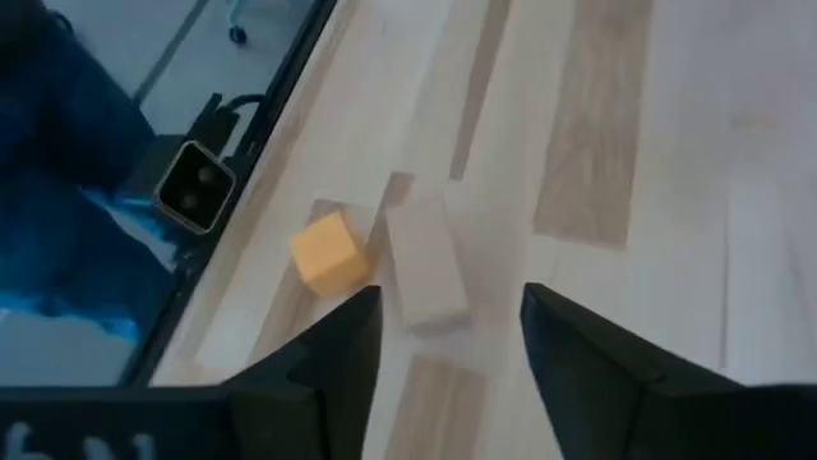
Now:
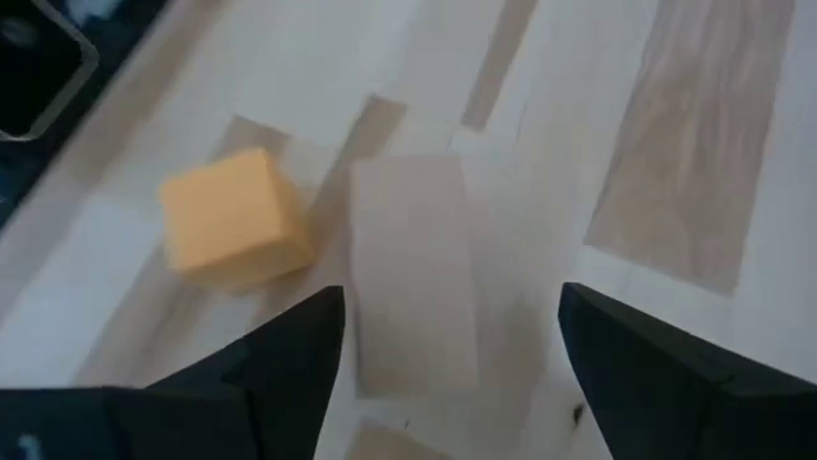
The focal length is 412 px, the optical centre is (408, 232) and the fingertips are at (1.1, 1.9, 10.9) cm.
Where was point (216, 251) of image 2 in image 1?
[321, 268]
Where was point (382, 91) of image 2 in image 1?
[398, 168]
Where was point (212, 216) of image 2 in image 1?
[317, 251]
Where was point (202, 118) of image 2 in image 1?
[297, 203]
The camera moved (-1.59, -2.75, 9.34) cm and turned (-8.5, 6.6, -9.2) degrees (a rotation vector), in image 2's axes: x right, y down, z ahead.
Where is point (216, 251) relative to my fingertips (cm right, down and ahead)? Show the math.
Same point in image 1: (321, 268)
Lens distortion: small
With the camera's turn undone = (321, 268) rotated by (8.5, -6.6, 9.2) degrees = (270, 188)
Parallax in y = 188 − 251 = -63 px
Pixels from centre = 188 − 232 = -44 px
Depth = (focal length × move down − pixels from centre × move ahead) / parallax = (412 × (-2.75) − (-44) × 9.34) / (-63) = (-1133 − (-410.96)) / (-63) = -722.04 / (-63) = 11.5 cm
Right of the camera = (x − centre x) × depth / focal length = (216 − 408) × 11.5 / 412 = -5.4 cm
Down from the camera = (y − centre y) × depth / focal length = (251 − 232) × 11.5 / 412 = 0.5 cm
From the fingertips = (right, down, depth) − fingertips = (-5.4, 0.5, 11.5) − (1.1, 1.9, 10.9) = (-6.5, -1.4, 0.6) cm
Between the fingers? no
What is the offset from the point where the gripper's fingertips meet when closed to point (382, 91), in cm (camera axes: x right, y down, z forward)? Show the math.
Same point in image 1: (398, 168)
Lens distortion: small
With the camera's turn undone = (398, 168) rotated by (8.5, -6.6, 9.2) degrees = (365, 98)
Parallax in x = 365 − 382 = -17 px
Pixels from centre = 365 − 408 = -43 px
Depth = (focal length × move right − pixels from centre × move ahead) / parallax = (412 × (-1.59) − (-43) × 9.34) / (-17) = (-655.08 − (-401.62)) / (-17) = -253.46 / (-17) = 14.9 cm
Right of the camera = (x − centre x) × depth / focal length = (382 − 408) × 14.9 / 412 = -0.9 cm
Down from the camera = (y − centre y) × depth / focal length = (91 − 232) × 14.9 / 412 = -5.1 cm
From the fingertips = (right, down, depth) − fingertips = (-0.9, -5.1, 14.9) − (1.1, 1.9, 10.9) = (-2.0, -7.0, 4.0) cm
Between the fingers? no
